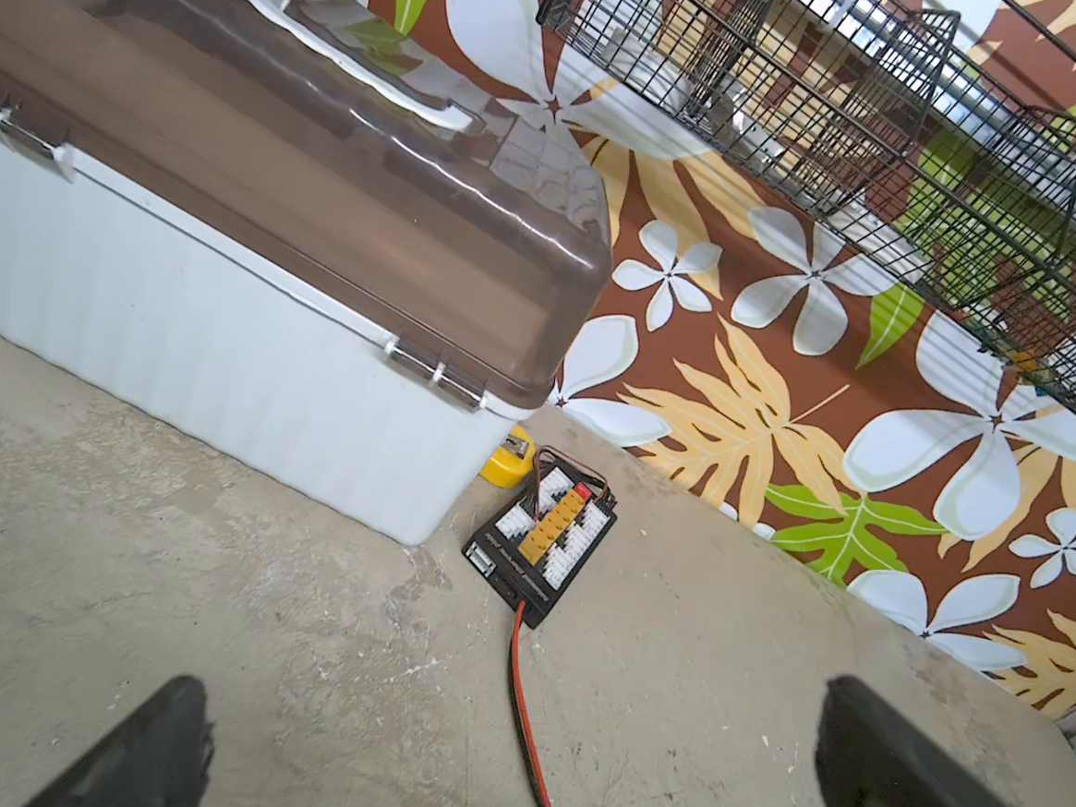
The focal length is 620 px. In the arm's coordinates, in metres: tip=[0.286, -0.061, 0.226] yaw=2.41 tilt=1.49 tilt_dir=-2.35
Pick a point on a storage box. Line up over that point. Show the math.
Storage box: pixel (232, 206)
Spot straight below the gripper: below the picture
Error right in the picture ~ -0.106 m
Error up in the picture ~ 0.227 m
Picture right, in the arm's axes = (cos(yaw), sin(yaw)) = (cos(2.41), sin(2.41)) = (-0.744, 0.668)
Picture up, in the arm's axes = (-sin(yaw), cos(yaw)) = (-0.668, -0.744)
Move = error right * picture right + error up * picture up = -0.106 * (-0.744, 0.668) + 0.227 * (-0.668, -0.744) = (-0.073, -0.240) m
Target = tip + move = (0.286, -0.061) + (-0.073, -0.240) = (0.213, -0.301) m
Distance to move = sqrt((-0.073)**2 + (-0.240)**2) = 0.251 m
Lined up already (within 0.02 m)? 0.251 >= 0.02, so no
